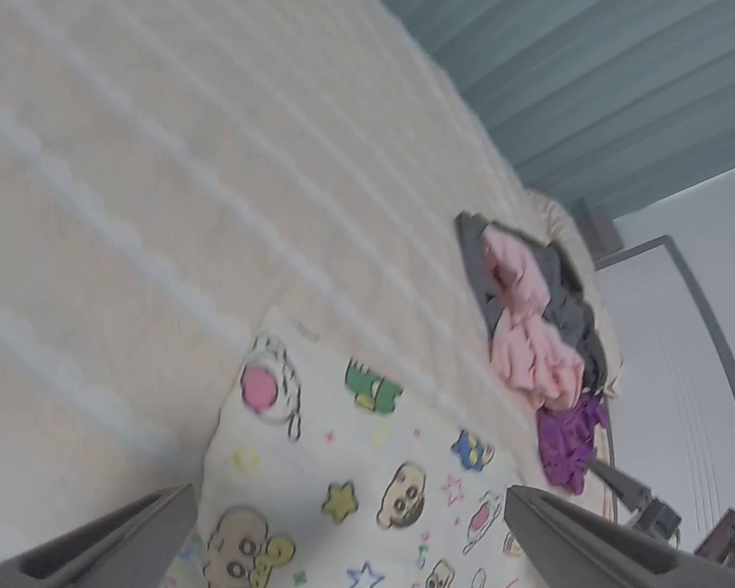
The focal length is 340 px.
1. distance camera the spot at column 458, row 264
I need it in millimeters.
464
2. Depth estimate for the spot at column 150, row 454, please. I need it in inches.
5.2
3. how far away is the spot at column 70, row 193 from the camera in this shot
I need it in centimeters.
14.5
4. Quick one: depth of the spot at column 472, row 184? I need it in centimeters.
67.5
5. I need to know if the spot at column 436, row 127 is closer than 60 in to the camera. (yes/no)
yes
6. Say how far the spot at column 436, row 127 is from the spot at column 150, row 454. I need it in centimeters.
71.3
